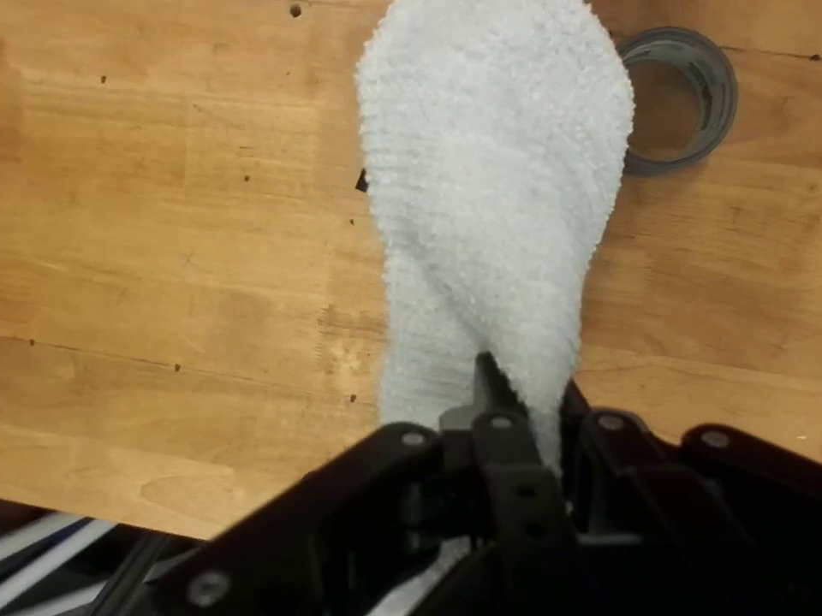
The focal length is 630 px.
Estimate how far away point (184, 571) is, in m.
0.087
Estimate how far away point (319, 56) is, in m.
0.487
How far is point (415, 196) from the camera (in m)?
0.167
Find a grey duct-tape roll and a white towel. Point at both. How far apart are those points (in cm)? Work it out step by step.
Grey duct-tape roll: pixel (672, 45), depth ≈ 42.8 cm
White towel: pixel (493, 79), depth ≈ 16.3 cm
Gap across the image ≈ 20.0 cm
Depth gap = 42.8 - 16.3 = 26.5 cm
Distance = √(gap across the image² + depth gap²) = √(20.0² + 26.5²) = 33.2 cm
